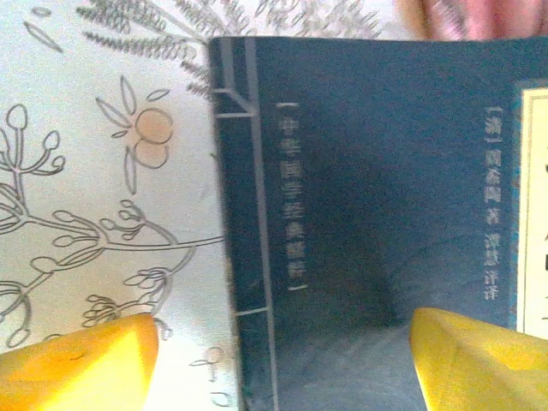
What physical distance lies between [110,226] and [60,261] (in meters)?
0.015

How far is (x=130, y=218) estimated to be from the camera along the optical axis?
9.7cm

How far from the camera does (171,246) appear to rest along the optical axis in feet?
0.338

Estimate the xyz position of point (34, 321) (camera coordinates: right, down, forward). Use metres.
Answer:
(-0.064, 0.030, 0.087)

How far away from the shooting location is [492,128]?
0.098m

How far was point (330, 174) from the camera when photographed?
3.73 inches

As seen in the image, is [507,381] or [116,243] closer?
[507,381]

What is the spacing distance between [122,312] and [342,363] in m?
0.069

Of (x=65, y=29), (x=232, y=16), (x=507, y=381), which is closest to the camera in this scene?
(x=507, y=381)

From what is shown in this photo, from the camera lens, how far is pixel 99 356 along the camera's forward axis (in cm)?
6.8

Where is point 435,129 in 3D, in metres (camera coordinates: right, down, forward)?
(0.047, -0.022, 0.097)

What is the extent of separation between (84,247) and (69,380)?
0.131ft

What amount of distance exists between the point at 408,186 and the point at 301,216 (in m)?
0.033

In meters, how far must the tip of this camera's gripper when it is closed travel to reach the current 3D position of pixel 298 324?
0.008

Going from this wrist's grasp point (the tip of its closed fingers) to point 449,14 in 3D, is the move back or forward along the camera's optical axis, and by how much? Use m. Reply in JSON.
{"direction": "forward", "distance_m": 0.055}

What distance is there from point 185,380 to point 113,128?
82 millimetres

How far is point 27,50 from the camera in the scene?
8.2 centimetres

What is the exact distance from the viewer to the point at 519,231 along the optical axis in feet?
0.335

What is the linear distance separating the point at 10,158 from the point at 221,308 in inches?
2.88

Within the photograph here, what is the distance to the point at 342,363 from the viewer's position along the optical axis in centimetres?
10.4

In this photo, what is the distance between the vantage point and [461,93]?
9.7cm

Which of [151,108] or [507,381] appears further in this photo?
[151,108]

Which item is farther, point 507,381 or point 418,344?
point 418,344

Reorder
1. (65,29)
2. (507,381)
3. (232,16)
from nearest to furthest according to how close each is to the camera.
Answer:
(507,381), (65,29), (232,16)

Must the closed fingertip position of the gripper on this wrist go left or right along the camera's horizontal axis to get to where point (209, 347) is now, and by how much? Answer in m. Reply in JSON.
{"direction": "left", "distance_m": 0.024}

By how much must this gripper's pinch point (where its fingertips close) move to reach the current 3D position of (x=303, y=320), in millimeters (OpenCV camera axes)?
(6, 0, 6)

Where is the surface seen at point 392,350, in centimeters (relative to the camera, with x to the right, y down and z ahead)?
(3.7, 4.6, 10.5)
